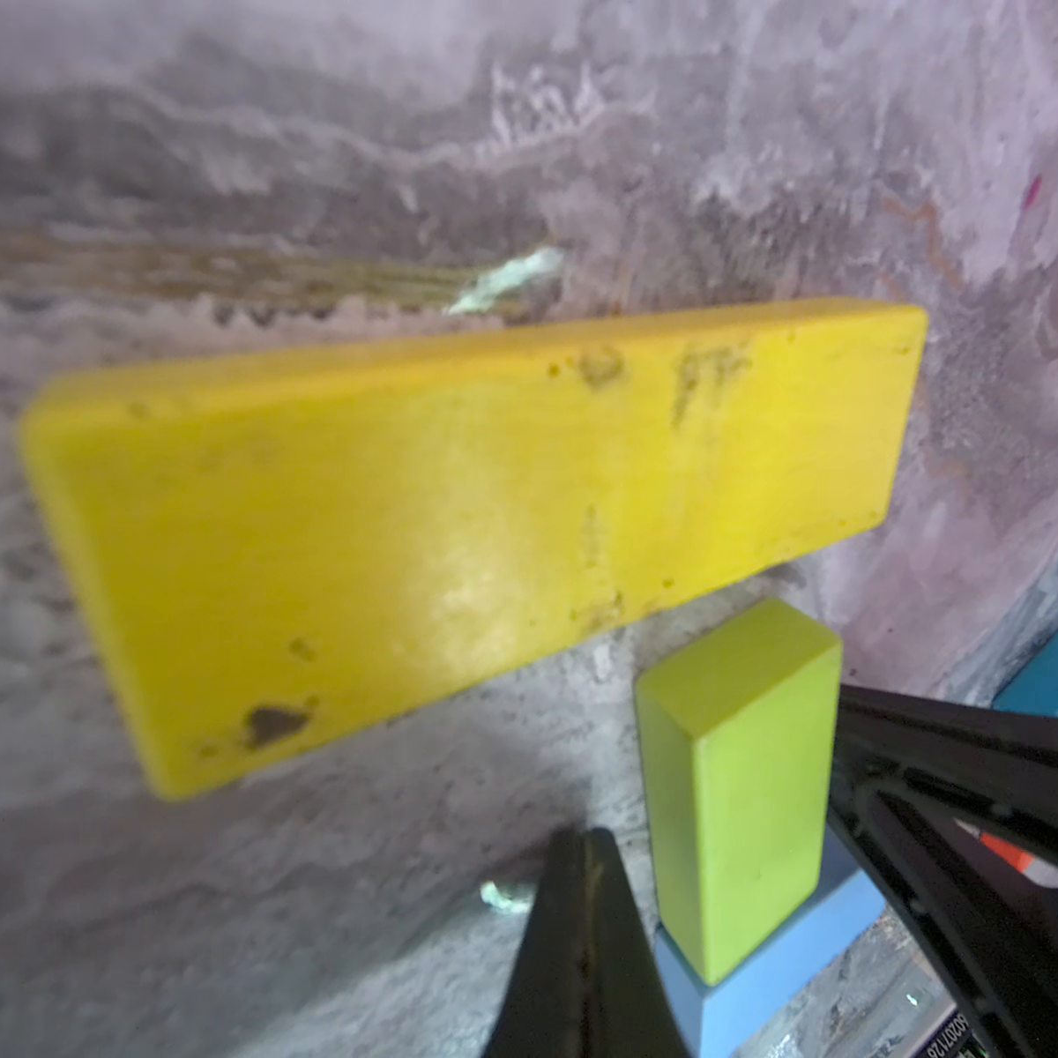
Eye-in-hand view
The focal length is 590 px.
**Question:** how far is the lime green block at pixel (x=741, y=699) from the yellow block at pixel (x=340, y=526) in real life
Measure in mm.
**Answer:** ~61 mm

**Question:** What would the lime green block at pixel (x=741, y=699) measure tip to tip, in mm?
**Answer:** ~63 mm

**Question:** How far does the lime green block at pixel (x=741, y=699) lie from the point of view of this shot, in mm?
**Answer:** ~84 mm

